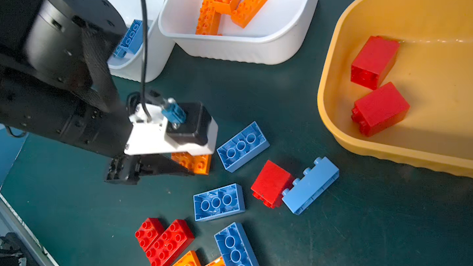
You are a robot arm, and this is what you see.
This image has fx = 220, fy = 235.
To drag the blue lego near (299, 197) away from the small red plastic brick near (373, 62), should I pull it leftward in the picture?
yes
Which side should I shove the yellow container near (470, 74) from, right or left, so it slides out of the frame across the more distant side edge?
right
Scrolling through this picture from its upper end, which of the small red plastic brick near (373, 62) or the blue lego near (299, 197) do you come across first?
the small red plastic brick
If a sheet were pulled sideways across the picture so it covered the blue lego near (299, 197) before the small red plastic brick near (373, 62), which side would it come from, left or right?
left
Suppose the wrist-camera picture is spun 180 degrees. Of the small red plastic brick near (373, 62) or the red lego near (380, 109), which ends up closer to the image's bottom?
the small red plastic brick
